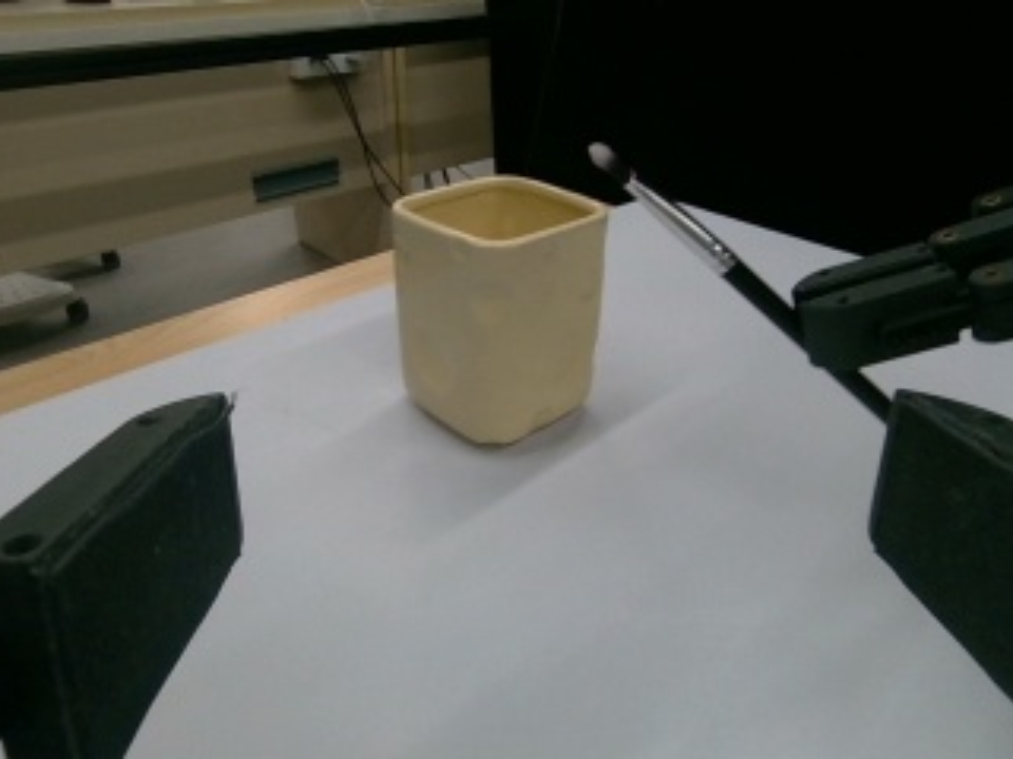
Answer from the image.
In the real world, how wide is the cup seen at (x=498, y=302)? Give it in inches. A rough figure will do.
It measures about 4 in.
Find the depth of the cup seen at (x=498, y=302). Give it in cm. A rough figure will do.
Looks like 29 cm.
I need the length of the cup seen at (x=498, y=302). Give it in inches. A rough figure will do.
5 in, roughly.
